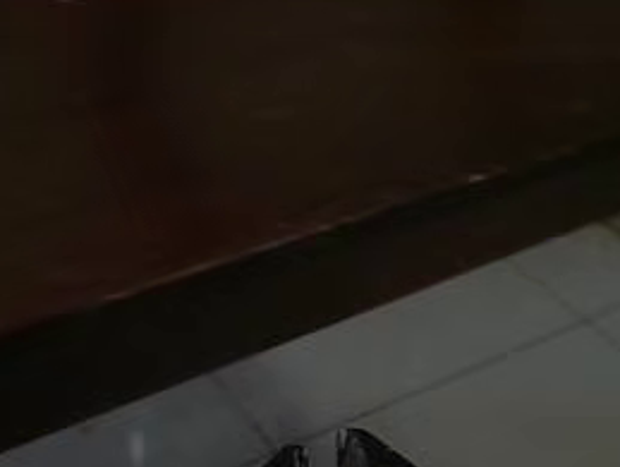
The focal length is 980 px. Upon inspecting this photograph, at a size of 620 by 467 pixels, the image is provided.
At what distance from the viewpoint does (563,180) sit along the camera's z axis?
0.42 m

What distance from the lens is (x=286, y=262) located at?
0.34 metres

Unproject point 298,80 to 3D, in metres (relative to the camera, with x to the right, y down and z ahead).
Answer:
(-0.007, -0.068, 0.447)

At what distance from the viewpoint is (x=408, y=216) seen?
371 millimetres

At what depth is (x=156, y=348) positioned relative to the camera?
0.33 m

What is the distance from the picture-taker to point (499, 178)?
1.287 feet

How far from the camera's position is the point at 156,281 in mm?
316

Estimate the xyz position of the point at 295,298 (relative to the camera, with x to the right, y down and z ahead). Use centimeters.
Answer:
(-0.6, 2.4, 35.9)

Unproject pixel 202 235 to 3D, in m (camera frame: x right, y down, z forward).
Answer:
(-0.038, 0.001, 0.338)

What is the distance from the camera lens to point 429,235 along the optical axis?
0.39 m

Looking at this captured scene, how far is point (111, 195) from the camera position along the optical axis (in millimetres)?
356

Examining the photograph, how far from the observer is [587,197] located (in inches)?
17.37
